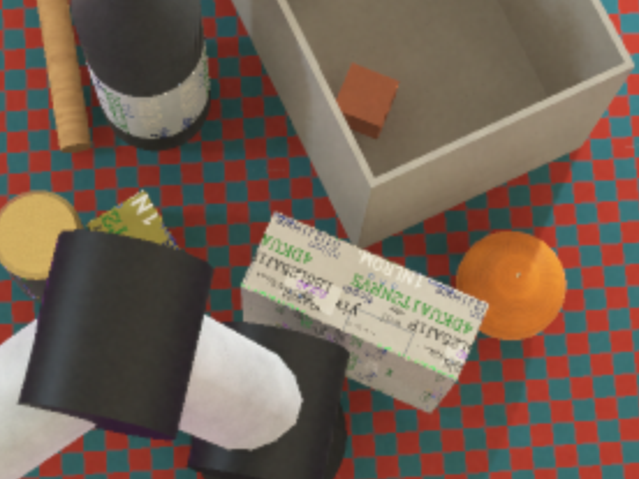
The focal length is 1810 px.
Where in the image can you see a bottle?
(144, 42)

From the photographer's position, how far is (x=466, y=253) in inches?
54.50

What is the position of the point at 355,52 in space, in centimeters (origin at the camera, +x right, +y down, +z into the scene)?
(2.9, -15.1, 145.9)

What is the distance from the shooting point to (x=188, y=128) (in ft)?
4.63

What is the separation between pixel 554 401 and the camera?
140.9 centimetres

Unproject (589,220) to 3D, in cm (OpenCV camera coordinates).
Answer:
(21.4, -1.5, 143.9)

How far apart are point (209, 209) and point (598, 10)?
36.2cm

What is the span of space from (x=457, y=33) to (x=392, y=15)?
0.179 ft

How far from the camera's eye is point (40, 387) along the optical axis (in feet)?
3.16

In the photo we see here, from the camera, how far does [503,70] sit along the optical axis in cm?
145.9

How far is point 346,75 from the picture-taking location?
57.26 inches

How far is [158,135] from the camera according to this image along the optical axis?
139.3 cm

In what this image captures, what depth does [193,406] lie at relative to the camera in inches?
41.16
